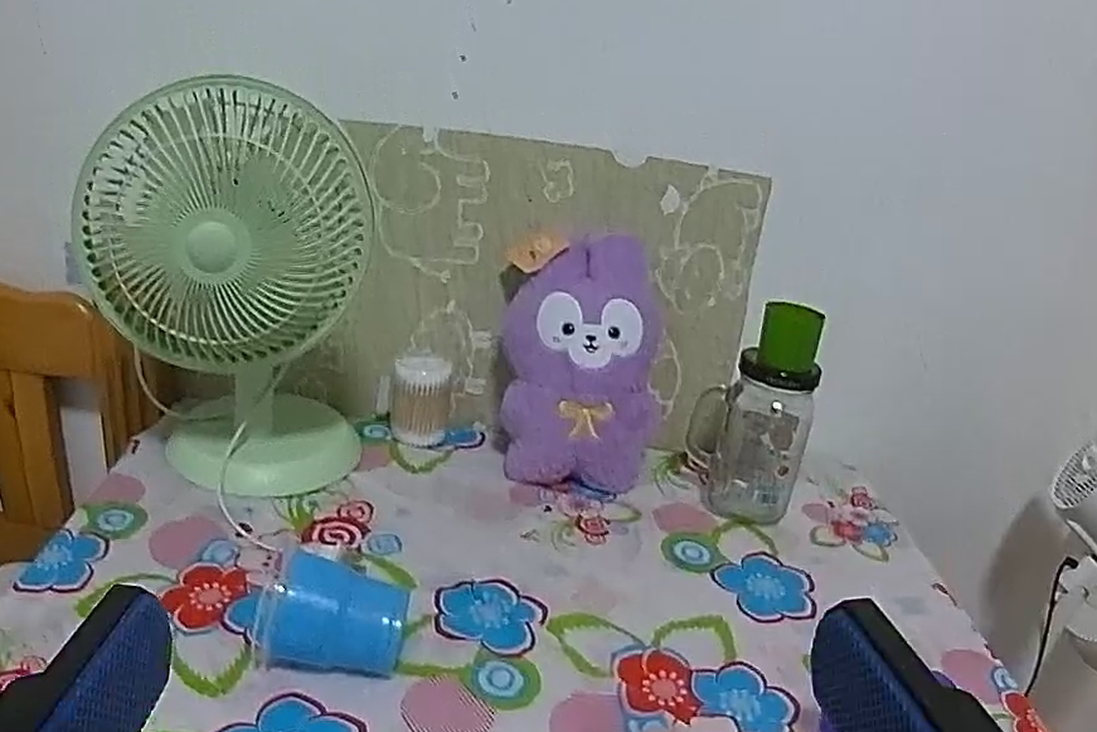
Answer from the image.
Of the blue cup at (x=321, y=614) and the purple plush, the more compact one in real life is the blue cup.
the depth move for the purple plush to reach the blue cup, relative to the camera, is closer
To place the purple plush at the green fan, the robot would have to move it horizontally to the left in the image.
